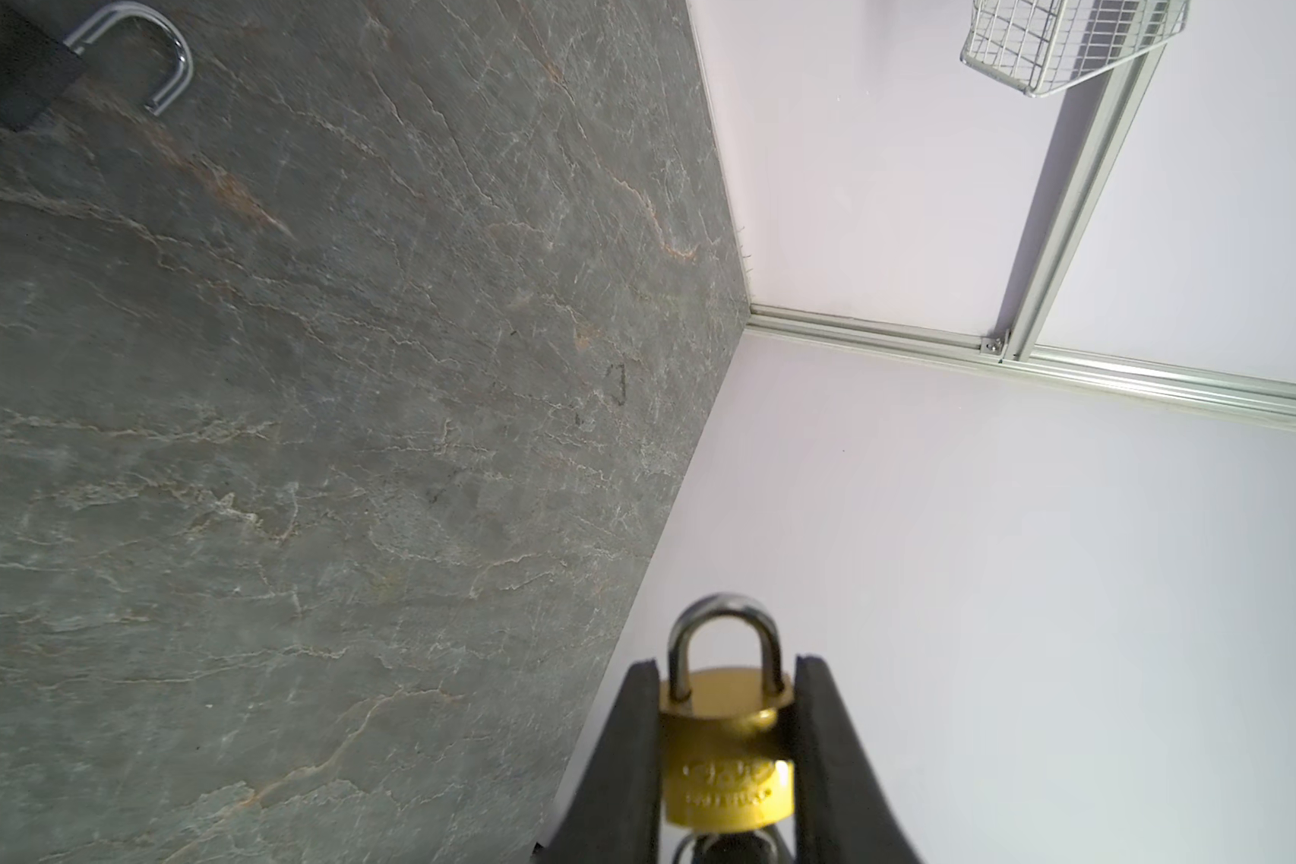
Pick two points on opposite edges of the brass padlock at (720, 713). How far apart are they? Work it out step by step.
Real size ≈ 1.8 cm
Edges: (661, 713), (779, 713)
Size in pixels = 779 − 661 = 118 px
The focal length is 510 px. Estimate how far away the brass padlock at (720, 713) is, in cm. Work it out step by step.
Distance = focal length × real size / size in pixels = 510 × 1.8 / 118 = 7.8 cm
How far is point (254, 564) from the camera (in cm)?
23.9
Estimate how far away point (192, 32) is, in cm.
18.9
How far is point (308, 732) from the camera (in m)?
0.28
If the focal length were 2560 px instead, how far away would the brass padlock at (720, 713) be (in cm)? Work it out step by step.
Distance = focal length × real size / size in pixels = 2560 × 1.8 / 118 = 39.1 cm
